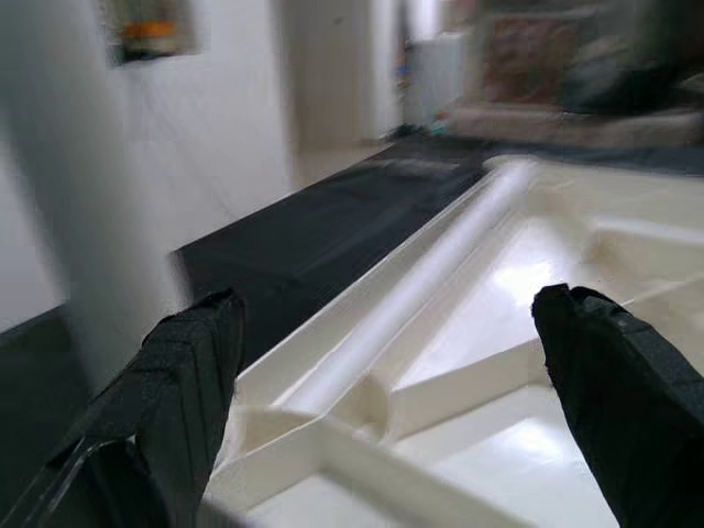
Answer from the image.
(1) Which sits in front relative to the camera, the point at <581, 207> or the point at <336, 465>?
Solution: The point at <336, 465>.
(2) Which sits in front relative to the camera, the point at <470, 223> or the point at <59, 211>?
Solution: The point at <59, 211>.
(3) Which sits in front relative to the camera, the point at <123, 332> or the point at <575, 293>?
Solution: The point at <575, 293>.
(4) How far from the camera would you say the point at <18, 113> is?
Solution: 136 millimeters.
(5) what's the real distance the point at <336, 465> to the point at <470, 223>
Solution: 261 millimeters.
